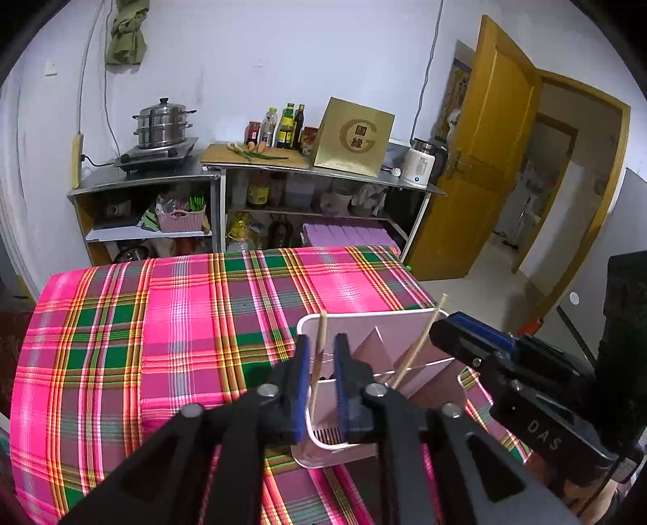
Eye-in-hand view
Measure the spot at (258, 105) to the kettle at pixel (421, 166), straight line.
Roughly 35.2 inches.
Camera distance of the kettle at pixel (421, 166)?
Roughly 41.0 inches.
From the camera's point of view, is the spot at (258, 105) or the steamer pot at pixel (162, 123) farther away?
The spot at (258, 105).
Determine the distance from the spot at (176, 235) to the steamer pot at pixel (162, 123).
Roughly 19.8 inches.
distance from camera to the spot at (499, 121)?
Roughly 39.6 inches.
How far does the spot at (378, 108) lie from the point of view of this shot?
Roughly 47.4 inches.
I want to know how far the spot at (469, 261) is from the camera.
Roughly 72.1 inches.
